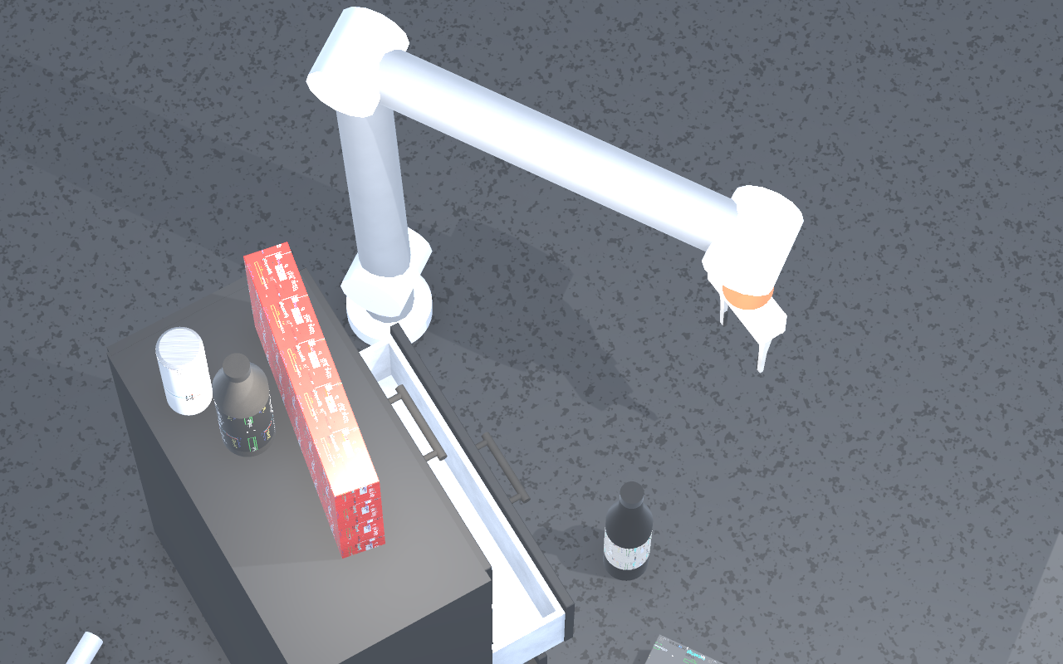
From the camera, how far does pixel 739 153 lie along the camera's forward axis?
4.487 m

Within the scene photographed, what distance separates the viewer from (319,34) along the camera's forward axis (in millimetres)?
4562

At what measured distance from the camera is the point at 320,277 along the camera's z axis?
440.2 centimetres

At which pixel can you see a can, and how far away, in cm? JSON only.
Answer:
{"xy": [183, 370], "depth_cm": 358.6}

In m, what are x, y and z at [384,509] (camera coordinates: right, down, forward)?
(-0.166, 0.200, 3.655)

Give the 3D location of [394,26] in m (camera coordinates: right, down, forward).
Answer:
(-0.159, -0.354, 3.762)

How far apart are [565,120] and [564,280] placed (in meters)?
0.246

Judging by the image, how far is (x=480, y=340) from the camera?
4363 millimetres

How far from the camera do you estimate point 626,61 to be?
4.548 meters

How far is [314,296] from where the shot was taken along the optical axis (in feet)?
12.357

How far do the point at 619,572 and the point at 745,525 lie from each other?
18.6 cm

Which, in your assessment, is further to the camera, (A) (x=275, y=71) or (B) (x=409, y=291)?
(A) (x=275, y=71)

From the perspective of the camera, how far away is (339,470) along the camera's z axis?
11.399ft

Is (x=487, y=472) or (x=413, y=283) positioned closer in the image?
(x=487, y=472)

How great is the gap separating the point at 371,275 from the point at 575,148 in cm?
55.7

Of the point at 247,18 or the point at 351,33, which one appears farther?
the point at 247,18

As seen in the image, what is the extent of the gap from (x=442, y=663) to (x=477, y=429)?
0.595 meters

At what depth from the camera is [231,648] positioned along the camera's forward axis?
13.341 ft
